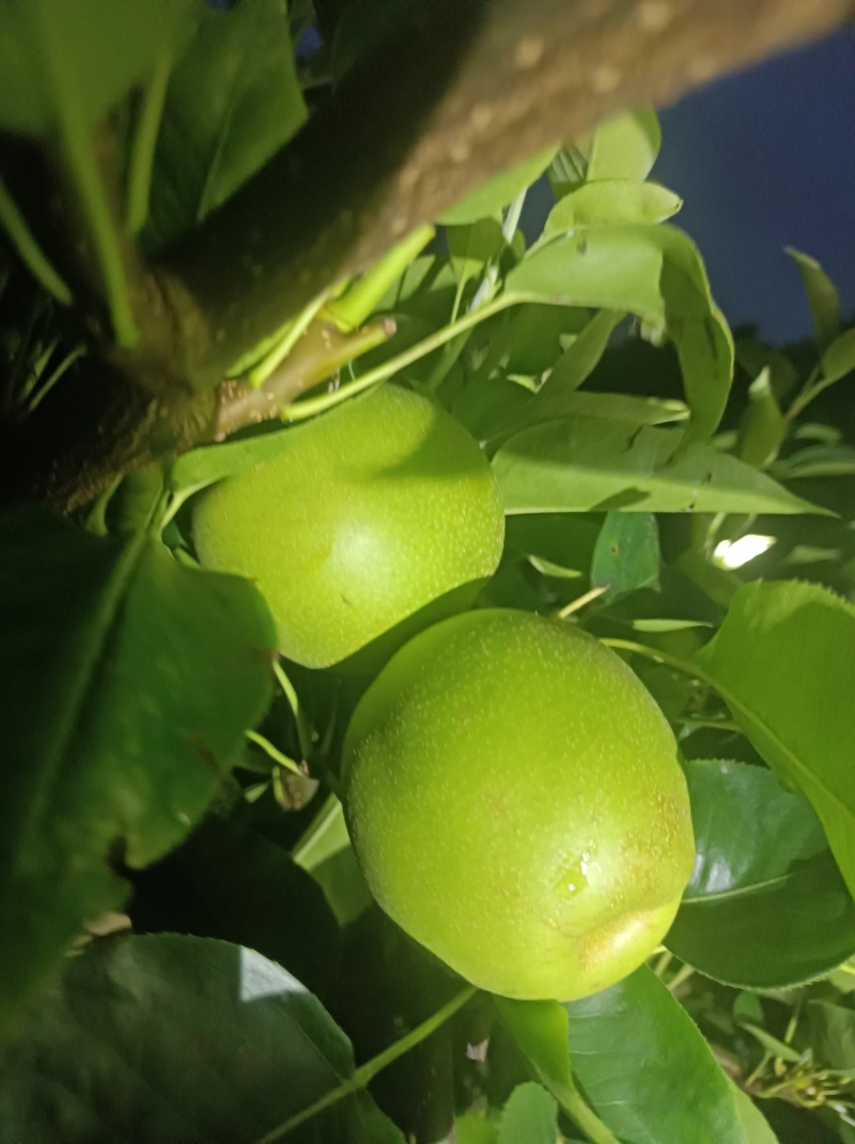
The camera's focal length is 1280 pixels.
What's the grasp width for the large green pear at (519,805)? In mm, please. Roughly is fine. Around 64mm
Compute the depth of the green leaf at (627,472) in camera coordinates. In mm, please. Roughly is fine. Around 269mm
Now find how far the green leaf at (627,472) is from the large green pear at (519,805). In mm, please. Roughly is fine. Around 76mm
